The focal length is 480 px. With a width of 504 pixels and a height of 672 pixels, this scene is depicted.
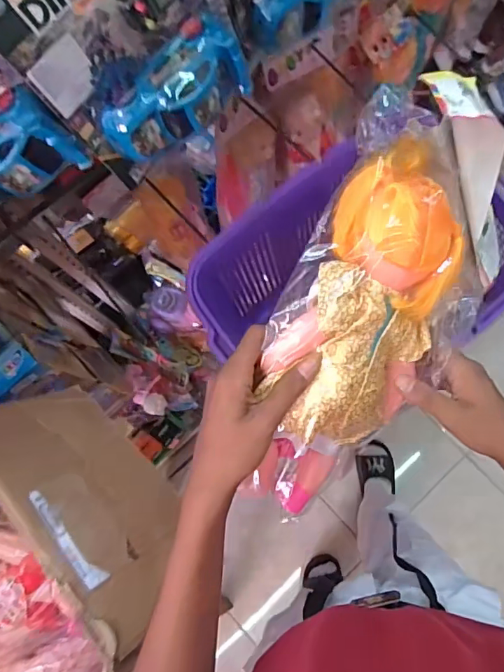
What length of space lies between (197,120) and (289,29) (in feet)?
0.557

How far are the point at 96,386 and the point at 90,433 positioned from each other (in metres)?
0.272

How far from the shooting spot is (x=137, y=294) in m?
1.376

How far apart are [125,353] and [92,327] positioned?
3.83 inches

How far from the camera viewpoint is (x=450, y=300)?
0.381 meters

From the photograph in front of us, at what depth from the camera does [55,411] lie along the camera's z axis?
0.499 m

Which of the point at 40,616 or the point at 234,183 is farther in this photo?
the point at 234,183

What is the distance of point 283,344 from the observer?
36.2cm

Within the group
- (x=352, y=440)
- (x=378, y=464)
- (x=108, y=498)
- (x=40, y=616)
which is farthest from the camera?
(x=378, y=464)

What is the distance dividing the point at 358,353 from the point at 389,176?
0.130m

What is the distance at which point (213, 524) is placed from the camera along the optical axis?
0.356m

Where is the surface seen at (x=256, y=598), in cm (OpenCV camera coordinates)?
(2.2, 73.8, 127.3)

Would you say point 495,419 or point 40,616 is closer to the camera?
point 495,419

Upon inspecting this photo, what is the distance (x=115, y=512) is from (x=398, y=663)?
29.2 cm

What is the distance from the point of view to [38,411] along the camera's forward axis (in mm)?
488

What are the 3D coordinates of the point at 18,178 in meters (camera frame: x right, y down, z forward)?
(-0.208, -0.140, 0.515)

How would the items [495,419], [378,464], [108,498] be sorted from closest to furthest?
[495,419] → [108,498] → [378,464]

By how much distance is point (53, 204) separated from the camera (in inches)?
31.02

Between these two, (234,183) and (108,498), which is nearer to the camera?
(108,498)

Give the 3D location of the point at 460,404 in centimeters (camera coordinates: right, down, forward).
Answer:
(17.5, 5.9, 37.0)

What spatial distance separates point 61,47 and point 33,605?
53.8 centimetres

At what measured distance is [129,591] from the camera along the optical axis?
0.419 m

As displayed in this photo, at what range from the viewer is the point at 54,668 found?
53.6cm
